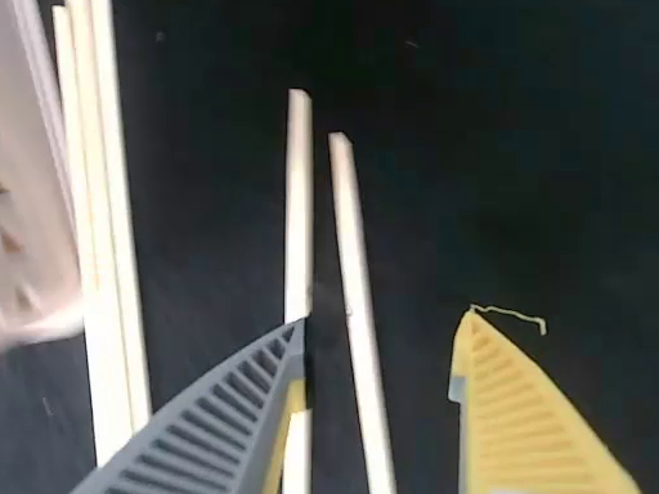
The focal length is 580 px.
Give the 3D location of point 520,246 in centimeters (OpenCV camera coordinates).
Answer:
(5.6, 0.0, 17.0)

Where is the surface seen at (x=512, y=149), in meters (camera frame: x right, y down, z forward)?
(0.053, -0.028, 0.168)

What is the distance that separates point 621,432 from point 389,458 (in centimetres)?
6.9

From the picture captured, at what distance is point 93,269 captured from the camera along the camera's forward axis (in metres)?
0.195

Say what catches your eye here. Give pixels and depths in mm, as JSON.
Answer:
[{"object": "black counter", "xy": [586, 138], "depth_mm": 164}]

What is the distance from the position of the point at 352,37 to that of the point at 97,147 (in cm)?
8.9

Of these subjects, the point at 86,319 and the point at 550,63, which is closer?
the point at 550,63

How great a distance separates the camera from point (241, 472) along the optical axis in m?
0.087

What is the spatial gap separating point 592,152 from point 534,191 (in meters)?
0.019

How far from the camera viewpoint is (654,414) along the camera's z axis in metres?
0.169

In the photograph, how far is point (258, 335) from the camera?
188 mm

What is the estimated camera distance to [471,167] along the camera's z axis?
171mm

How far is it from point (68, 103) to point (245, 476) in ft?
0.491

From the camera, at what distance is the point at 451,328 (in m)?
0.177

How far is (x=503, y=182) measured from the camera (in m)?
0.169

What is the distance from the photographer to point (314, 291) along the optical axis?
183 millimetres
